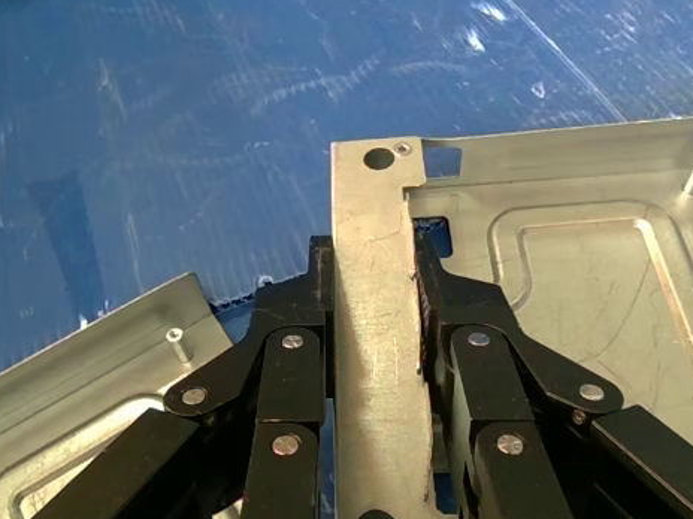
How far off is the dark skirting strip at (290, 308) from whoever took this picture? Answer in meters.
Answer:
This photo doesn't show any dark skirting strip.
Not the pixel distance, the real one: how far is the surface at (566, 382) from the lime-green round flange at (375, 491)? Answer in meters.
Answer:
I can't spot any lime-green round flange.
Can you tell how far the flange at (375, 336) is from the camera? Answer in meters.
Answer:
0.15 meters
